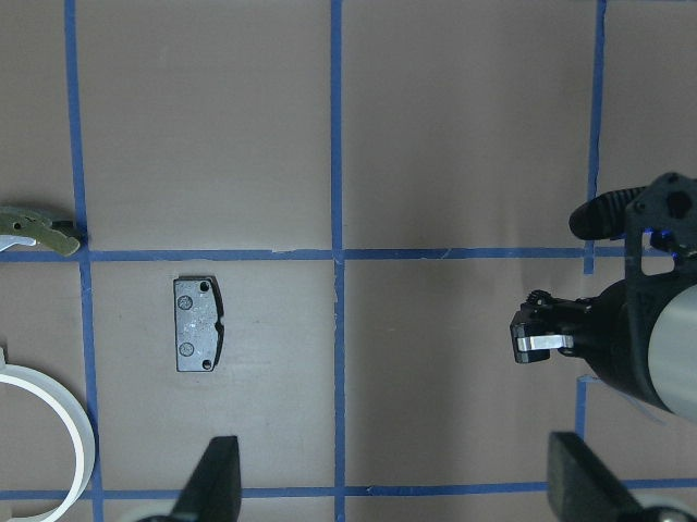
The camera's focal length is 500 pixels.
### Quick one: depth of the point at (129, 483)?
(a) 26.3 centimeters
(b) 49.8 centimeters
(b)

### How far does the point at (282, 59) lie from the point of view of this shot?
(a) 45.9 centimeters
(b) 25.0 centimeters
(a)

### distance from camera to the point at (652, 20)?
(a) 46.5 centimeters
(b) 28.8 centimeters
(a)

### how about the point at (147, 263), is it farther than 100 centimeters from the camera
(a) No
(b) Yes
(a)

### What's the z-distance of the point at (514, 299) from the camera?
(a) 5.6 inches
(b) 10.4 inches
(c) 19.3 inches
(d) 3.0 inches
(c)

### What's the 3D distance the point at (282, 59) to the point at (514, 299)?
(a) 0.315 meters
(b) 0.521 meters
(a)

